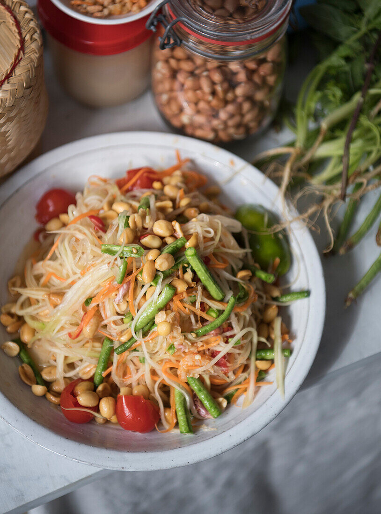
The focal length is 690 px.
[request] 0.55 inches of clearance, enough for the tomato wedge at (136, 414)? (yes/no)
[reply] no
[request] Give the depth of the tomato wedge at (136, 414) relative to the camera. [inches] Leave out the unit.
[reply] 18.9
